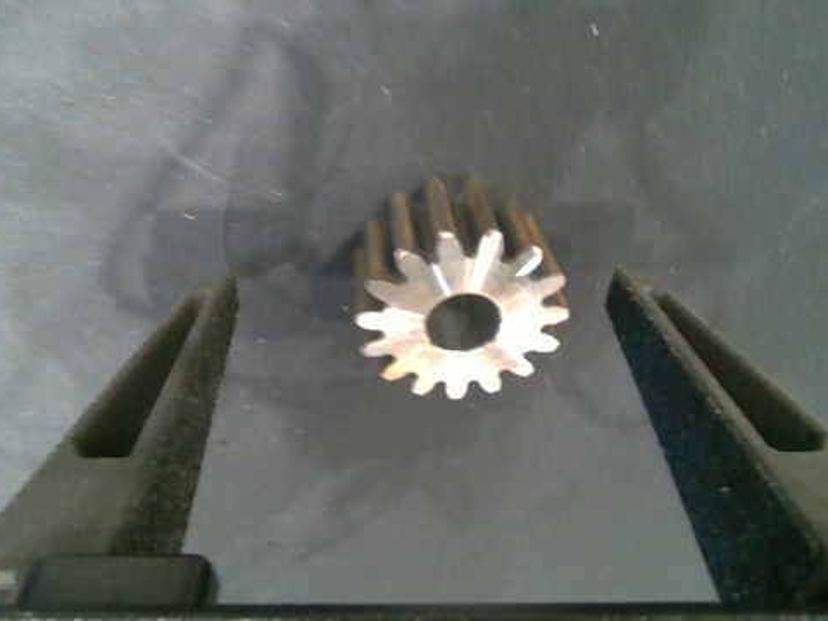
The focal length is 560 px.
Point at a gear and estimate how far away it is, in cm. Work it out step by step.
Location: (461, 311)
Endpoints: (462, 192), (462, 397)
Size in the image = 397 - 192 = 205 px
True size: about 4.5 cm
Depth = focal length * true size / size in the image = 560 * 4.5 / 205 = 12.3 cm
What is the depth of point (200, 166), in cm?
11.8
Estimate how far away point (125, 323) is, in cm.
14.2
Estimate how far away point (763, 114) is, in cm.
11.3
